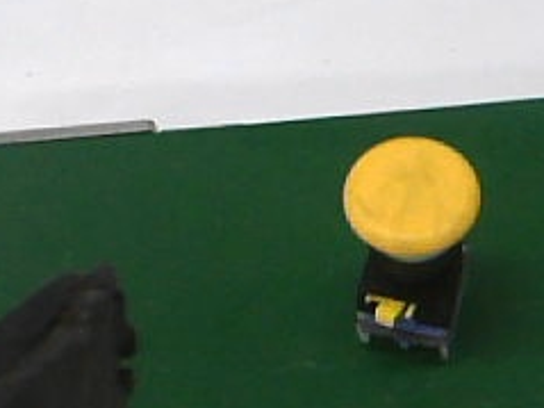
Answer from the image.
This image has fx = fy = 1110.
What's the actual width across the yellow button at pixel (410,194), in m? roughly 0.037 m
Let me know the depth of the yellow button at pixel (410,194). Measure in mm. 307 mm from the camera.
